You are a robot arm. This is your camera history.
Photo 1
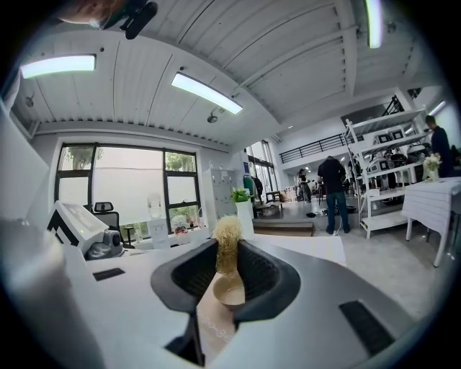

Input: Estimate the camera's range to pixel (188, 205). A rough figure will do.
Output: Around 2.8 m
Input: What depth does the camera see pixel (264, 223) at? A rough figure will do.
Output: Around 2.8 m
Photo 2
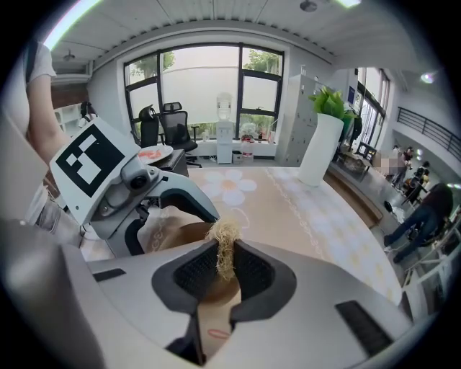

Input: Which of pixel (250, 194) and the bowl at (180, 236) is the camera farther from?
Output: Pixel (250, 194)
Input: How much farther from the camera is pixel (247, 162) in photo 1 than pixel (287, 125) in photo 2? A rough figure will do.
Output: 2.6 m
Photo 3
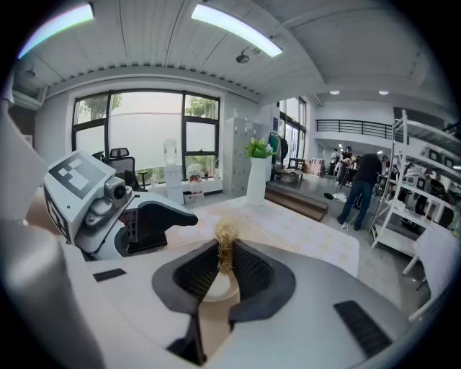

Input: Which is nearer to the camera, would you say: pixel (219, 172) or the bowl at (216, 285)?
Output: The bowl at (216, 285)
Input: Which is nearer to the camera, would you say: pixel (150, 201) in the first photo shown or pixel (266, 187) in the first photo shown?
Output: Pixel (150, 201) in the first photo shown
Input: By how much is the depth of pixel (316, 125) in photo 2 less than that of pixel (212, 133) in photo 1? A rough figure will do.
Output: 1.2 m
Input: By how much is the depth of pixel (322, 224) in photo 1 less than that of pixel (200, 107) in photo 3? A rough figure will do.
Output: 0.5 m
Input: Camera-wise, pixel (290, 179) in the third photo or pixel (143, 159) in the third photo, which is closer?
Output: Pixel (143, 159) in the third photo
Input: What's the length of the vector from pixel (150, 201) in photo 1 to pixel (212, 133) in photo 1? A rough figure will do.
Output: Around 2.3 m
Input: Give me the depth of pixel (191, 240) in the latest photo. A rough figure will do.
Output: Around 0.3 m
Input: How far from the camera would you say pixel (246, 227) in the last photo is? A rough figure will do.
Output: Around 0.4 m
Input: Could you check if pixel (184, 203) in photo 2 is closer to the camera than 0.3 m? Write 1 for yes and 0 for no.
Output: 1
